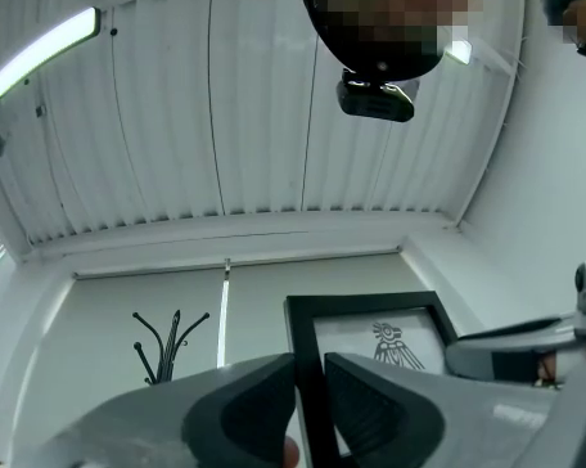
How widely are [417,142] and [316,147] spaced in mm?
960

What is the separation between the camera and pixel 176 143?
1295 mm

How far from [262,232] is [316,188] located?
0.608 metres

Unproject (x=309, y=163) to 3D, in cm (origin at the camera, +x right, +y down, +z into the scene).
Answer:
(12.8, -57.7, 156.0)

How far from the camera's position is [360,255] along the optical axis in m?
1.773

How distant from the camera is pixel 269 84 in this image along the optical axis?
3.871 feet

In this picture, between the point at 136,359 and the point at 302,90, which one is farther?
the point at 302,90

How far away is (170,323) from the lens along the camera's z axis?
112.9 cm

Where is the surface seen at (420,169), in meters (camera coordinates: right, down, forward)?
(1.265, -0.678, 1.698)

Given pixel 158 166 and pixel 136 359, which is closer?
pixel 136 359

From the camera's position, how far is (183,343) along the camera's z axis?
101.7cm

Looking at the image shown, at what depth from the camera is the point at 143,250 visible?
149.1 cm

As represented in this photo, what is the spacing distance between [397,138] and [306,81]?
2.946 feet

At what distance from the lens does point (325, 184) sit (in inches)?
66.36

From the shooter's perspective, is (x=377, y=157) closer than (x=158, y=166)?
No

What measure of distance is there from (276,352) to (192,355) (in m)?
0.522

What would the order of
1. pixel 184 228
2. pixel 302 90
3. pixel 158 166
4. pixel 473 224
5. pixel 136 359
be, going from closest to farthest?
pixel 136 359, pixel 302 90, pixel 158 166, pixel 184 228, pixel 473 224

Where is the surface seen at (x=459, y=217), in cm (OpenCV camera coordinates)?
(198.1, -24.0, 189.0)

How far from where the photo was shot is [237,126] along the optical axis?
1313 millimetres

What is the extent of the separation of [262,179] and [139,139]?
1021 millimetres

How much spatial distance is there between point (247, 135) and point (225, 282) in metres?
1.127

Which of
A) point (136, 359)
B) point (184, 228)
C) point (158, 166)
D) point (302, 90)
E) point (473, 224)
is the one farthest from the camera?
point (473, 224)

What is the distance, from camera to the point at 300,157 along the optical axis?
1.519 metres
